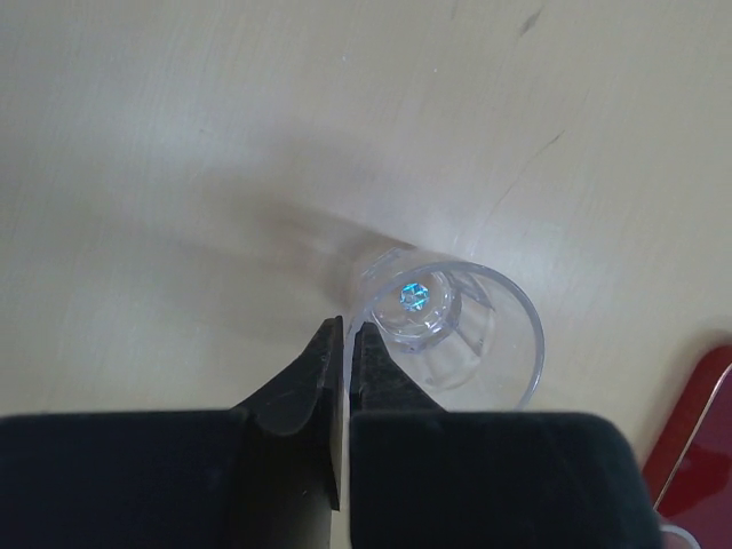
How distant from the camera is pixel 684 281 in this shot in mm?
250

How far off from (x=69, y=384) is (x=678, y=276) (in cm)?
31.0

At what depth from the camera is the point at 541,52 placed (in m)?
0.20

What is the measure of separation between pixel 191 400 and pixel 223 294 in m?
0.05

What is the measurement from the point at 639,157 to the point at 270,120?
184 millimetres

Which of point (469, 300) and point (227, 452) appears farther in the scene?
point (469, 300)

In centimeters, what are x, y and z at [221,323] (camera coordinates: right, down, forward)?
(-6.5, 1.8, 19.6)

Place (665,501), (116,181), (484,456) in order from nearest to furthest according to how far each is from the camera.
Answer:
(484,456), (116,181), (665,501)

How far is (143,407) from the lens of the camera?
0.643ft

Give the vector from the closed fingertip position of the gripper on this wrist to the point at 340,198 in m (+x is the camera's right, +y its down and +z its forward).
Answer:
(-0.007, -0.052, 0.047)

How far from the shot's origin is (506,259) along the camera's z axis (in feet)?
0.72

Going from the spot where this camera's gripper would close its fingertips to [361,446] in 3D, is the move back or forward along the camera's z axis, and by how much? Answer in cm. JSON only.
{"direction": "back", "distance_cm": 11.7}

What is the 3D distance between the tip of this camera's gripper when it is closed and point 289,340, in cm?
6.4

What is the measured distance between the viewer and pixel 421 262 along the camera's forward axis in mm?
207

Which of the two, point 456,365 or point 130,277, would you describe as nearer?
point 130,277

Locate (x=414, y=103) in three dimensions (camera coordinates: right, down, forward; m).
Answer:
(0.020, -0.078, 0.195)

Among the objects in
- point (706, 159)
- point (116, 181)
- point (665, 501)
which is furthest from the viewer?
point (665, 501)

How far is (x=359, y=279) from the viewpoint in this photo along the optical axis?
206mm

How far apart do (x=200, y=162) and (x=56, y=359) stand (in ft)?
0.33

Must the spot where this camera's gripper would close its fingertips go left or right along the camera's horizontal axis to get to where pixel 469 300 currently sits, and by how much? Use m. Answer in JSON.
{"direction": "right", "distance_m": 0.055}

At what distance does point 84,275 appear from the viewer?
179 millimetres

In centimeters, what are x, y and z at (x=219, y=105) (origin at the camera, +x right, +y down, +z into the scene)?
(-6.0, -7.0, 17.8)

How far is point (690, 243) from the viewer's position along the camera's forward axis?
245 mm

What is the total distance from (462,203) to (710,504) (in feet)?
0.82

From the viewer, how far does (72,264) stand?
0.18 metres

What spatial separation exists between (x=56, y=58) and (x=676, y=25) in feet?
0.90

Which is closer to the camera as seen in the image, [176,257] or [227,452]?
[227,452]
